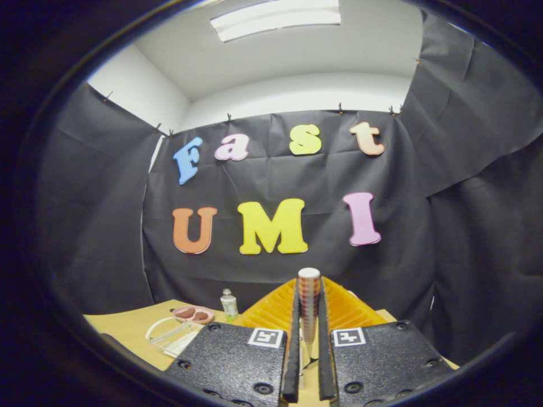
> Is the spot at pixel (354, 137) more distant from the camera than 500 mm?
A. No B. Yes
B
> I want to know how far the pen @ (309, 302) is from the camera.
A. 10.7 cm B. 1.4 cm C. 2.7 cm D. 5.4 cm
A
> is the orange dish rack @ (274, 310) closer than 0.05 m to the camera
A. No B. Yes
A
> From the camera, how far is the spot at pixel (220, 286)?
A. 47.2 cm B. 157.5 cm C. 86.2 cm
C
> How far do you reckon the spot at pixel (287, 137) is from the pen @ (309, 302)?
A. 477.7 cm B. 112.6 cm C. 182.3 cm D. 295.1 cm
B
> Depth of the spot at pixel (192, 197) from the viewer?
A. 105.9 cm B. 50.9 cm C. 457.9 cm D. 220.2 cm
A
